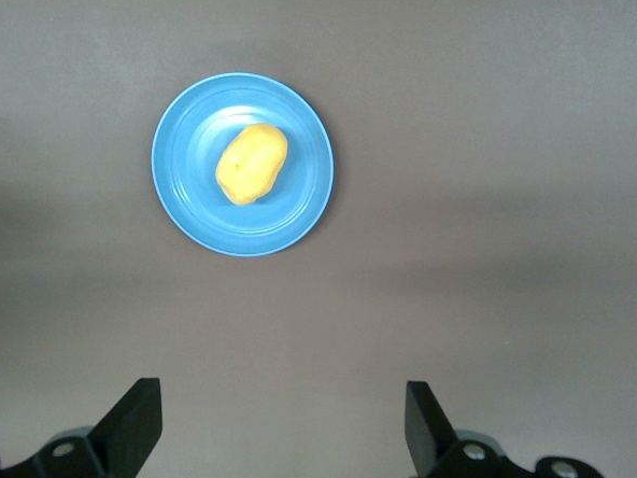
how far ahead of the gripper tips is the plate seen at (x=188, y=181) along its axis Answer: 324 mm or so.
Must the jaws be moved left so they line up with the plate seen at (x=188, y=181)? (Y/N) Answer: Y
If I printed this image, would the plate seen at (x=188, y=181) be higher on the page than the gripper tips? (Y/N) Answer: Y.
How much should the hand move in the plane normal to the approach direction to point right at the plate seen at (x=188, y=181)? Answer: Move the gripper 130 mm to the left and 87 mm up.
